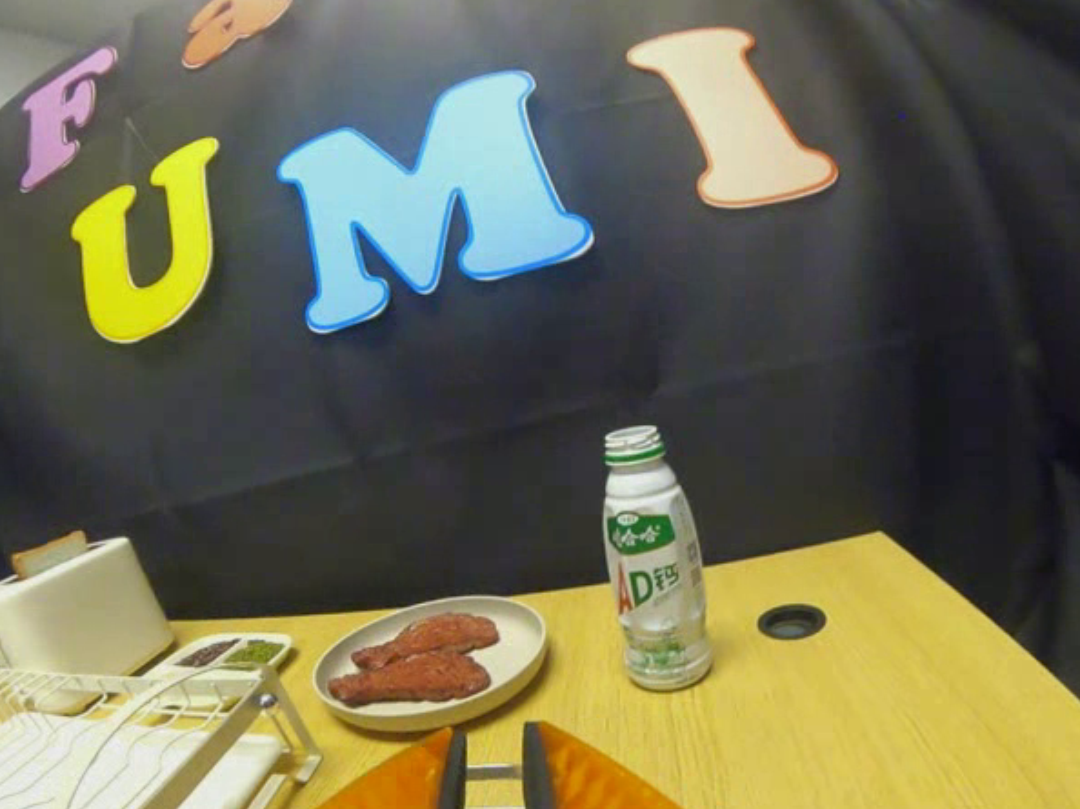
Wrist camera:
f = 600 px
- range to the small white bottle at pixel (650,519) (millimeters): 343
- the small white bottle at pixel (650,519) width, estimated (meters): 0.057
